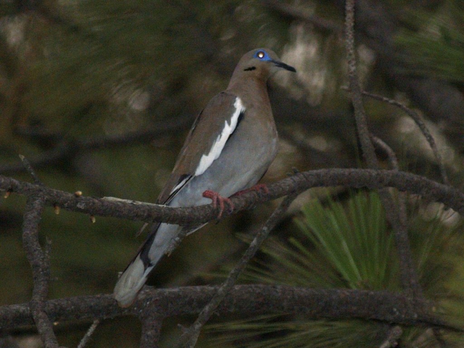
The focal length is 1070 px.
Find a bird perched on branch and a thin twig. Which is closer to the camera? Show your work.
Bird perched on branch: at (214, 159), depth: about 102.9 cm
Thin twig: at (421, 127), depth: about 86.8 cm
Compare the depths: 86.8 < 102.9
Closer: thin twig
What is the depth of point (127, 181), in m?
1.094
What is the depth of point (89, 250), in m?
1.001
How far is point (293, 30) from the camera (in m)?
1.174
